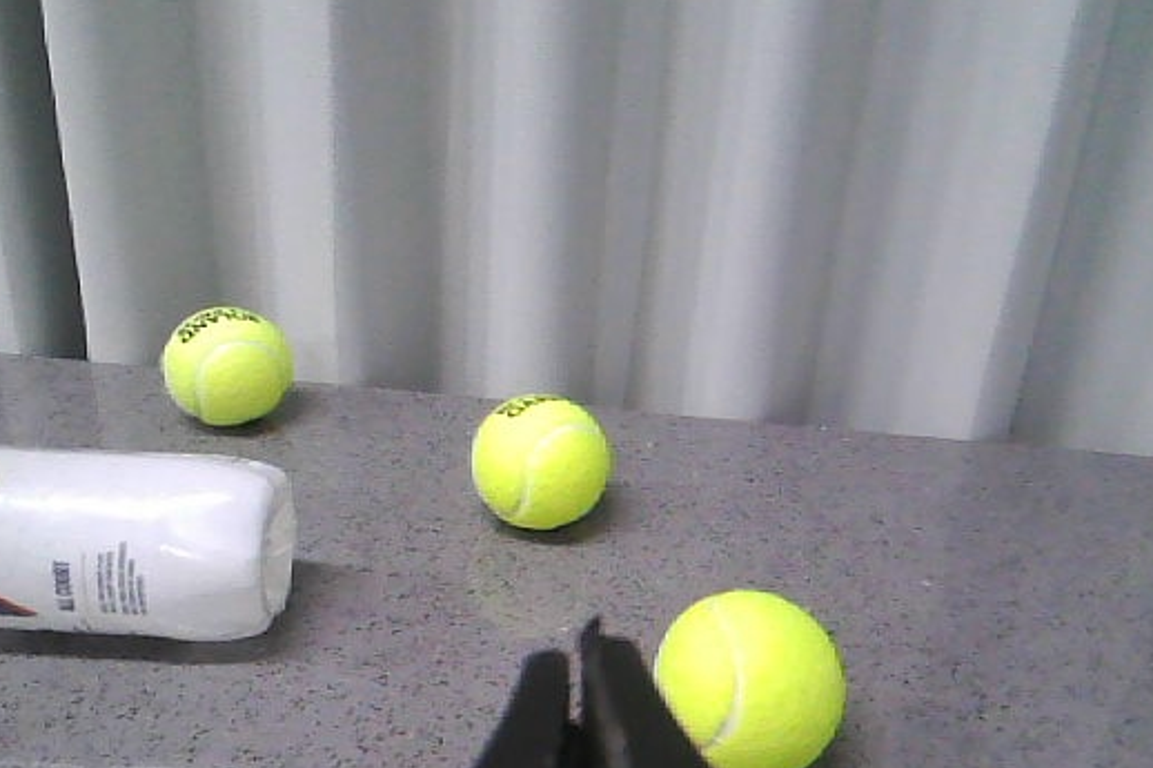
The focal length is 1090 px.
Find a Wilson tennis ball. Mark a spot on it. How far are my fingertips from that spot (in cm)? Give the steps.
Where the fingertips would meet: pixel (590, 727), depth ~ 11.7 cm
Wilson tennis ball: pixel (751, 675), depth ~ 36.8 cm
Ahead = object depth - fingertip depth = 36.8 - 11.7 = 25.1 cm
Right of the fingertips ~ 6.0 cm
Down from the fingertips ~ 5.2 cm
Distance = sqrt(ahead**2 + right**2 + down**2) = sqrt(25.1**2 + 6.0**2 + 5.2**2) = 26.3 cm
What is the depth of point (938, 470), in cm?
64.2
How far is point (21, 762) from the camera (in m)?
0.39
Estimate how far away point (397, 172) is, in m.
0.66
